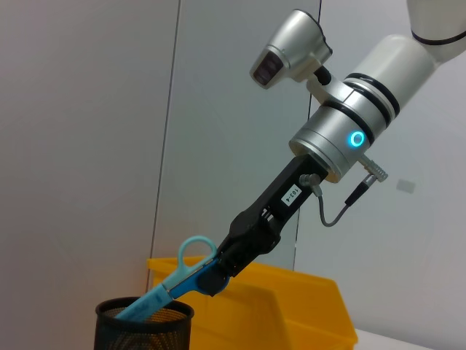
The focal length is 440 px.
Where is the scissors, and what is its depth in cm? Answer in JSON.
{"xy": [180, 282], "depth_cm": 38.0}
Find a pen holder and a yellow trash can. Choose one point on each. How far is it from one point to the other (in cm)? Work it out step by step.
Pen holder: at (165, 331), depth ≈ 34.6 cm
Yellow trash can: at (271, 308), depth ≈ 43.5 cm
Offset in the image plane ≈ 9.1 cm
Depth offset = 43.5 - 34.6 = 8.9 cm
Distance = sqrt(offset in the image plane^2 + depth offset^2) = sqrt(9.1^2 + 8.9^2) = 12.7 cm
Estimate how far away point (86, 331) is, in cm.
50.9
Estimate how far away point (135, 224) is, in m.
0.557
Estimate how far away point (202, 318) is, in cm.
49.4
